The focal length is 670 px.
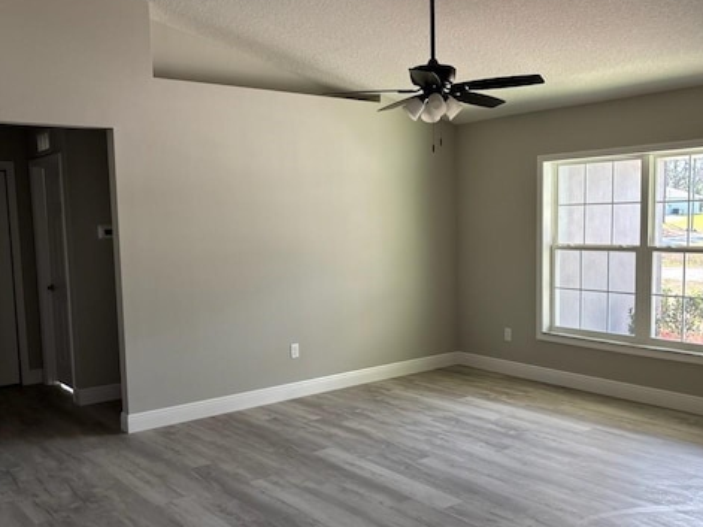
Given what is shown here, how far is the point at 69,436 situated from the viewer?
16.4ft

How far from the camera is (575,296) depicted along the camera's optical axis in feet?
20.1

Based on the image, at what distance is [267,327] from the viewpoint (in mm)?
5725

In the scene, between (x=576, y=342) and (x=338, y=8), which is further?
(x=576, y=342)

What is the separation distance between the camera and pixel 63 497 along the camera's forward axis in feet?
12.6

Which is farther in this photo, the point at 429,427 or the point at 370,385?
the point at 370,385

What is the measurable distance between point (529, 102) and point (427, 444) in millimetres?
3119

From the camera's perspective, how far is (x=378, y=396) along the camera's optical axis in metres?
5.88

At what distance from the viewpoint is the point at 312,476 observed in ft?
13.3

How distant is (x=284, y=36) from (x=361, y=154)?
4.53 ft

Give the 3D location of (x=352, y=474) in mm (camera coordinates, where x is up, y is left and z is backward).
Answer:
(-1289, -10, -4084)

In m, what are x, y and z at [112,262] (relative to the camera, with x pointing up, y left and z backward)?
(0.01, 2.12, -6.11)

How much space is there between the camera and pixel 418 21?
15.2ft

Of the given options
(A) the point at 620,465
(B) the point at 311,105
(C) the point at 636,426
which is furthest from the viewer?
(B) the point at 311,105

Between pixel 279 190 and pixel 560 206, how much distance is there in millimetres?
2591

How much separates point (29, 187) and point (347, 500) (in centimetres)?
476

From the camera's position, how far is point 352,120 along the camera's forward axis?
6.22 meters

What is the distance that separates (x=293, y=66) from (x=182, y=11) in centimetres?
110

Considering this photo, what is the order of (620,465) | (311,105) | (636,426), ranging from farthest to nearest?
(311,105), (636,426), (620,465)

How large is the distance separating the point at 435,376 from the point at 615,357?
1.74m

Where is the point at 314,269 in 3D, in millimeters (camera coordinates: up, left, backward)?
(-56, 327, -6004)

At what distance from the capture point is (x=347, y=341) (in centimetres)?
626
